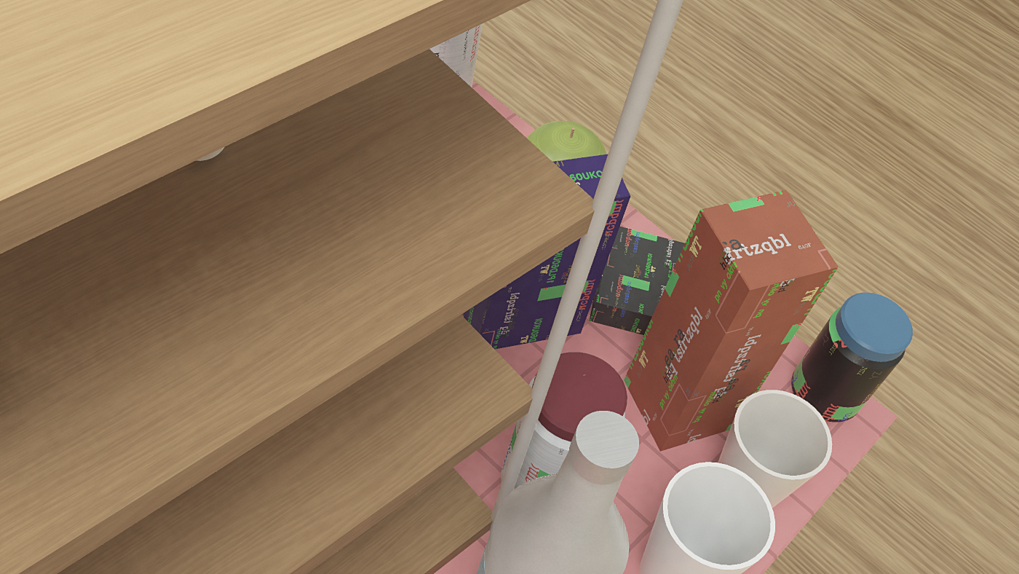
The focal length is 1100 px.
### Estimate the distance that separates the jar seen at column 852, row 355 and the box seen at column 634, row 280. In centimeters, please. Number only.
18.8

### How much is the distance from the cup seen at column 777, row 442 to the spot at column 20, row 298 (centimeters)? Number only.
57.4

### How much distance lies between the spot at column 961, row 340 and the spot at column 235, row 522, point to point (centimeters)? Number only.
163.2

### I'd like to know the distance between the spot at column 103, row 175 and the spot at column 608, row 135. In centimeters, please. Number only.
185.2

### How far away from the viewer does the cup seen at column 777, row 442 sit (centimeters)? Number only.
83.3

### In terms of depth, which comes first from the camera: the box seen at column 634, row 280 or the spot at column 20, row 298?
spot at column 20, row 298

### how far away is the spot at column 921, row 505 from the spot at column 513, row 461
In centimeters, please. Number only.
120.5

